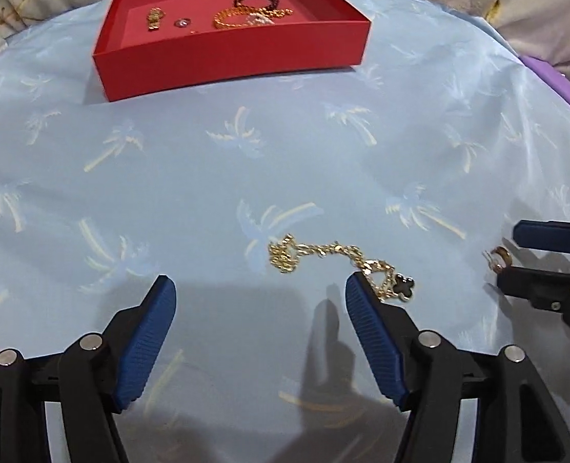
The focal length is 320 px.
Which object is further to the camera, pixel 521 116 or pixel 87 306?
pixel 521 116

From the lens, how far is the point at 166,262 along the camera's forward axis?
0.14 metres

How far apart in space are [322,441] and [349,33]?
28.9cm

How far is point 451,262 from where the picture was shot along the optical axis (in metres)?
0.16

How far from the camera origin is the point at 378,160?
200mm

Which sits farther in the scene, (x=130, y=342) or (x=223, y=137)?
(x=223, y=137)

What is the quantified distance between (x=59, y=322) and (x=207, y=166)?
12.2 centimetres

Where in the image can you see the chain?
[335, 248]

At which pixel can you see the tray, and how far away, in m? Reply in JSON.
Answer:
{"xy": [227, 59], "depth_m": 0.224}

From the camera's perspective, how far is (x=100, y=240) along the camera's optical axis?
143 mm

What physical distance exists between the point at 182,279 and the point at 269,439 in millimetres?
80

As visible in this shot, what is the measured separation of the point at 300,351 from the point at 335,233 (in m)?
0.07

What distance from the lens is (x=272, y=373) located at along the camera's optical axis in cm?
11.8

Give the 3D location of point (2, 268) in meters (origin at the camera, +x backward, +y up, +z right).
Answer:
(-0.121, -0.027, -0.153)

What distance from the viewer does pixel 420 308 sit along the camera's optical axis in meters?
0.14

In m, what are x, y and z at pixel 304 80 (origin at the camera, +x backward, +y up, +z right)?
(-0.256, 0.133, 0.019)

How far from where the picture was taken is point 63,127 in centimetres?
19.4

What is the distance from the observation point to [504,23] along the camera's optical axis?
1.311 feet

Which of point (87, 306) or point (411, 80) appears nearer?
point (87, 306)
